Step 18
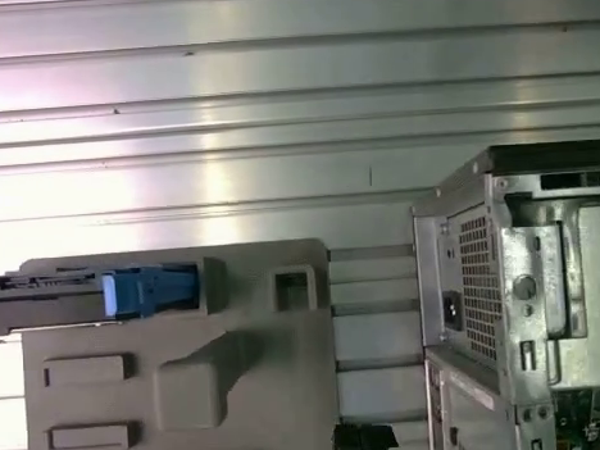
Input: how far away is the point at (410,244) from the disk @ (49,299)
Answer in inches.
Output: 9.4
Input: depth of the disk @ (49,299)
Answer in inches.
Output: 8.5
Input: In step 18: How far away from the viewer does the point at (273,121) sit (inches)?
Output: 15.0
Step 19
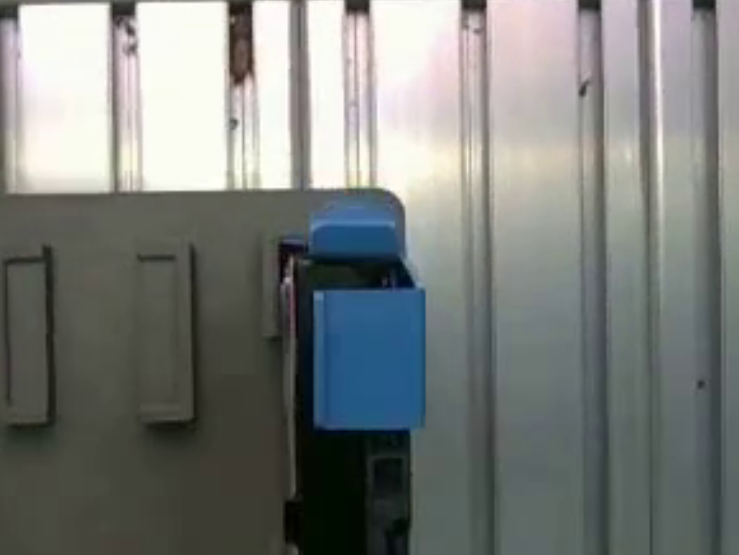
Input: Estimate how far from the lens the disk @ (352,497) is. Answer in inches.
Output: 7.5
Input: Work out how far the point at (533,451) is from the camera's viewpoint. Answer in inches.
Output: 13.9
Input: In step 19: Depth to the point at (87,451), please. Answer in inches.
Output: 13.0
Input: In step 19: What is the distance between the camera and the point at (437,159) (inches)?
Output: 13.8
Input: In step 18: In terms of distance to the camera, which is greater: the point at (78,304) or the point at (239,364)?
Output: point at (239,364)
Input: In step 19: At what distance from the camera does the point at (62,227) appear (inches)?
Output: 13.0
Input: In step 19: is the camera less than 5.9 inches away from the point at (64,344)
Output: nope
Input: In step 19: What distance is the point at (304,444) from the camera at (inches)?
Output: 7.5
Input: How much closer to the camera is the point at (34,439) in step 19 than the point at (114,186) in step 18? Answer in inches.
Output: 2.0
